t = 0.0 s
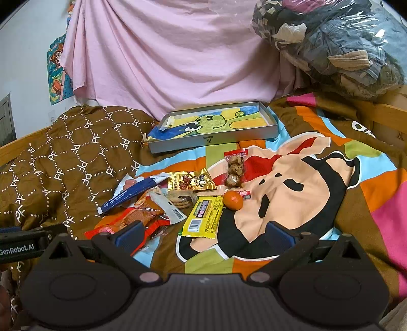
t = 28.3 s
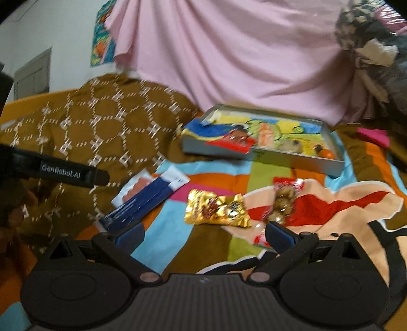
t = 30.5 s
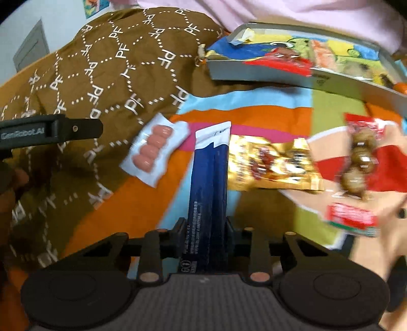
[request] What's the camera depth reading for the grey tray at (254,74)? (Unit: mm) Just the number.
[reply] 233
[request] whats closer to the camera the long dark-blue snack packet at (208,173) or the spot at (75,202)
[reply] long dark-blue snack packet at (208,173)
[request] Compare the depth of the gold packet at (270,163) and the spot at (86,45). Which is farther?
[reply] spot at (86,45)
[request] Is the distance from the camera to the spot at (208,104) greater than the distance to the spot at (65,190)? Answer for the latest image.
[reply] yep
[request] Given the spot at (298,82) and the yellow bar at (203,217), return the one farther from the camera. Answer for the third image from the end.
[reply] spot at (298,82)
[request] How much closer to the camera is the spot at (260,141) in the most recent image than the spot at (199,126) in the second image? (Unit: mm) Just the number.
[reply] 281
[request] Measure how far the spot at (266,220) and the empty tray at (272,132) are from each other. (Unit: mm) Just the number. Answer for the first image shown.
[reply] 283
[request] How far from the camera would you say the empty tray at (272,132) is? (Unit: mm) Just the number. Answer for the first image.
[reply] 456
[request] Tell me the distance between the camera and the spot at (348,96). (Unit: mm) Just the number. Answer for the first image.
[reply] 417
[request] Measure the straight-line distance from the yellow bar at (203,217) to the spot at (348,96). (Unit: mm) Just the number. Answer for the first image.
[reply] 551
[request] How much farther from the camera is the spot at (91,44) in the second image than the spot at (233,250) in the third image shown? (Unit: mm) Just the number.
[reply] 562
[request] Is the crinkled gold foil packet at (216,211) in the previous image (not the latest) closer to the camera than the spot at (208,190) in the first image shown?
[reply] yep
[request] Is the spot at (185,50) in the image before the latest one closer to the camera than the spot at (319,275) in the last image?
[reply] nope
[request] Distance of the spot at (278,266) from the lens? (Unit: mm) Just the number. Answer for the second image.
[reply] 62
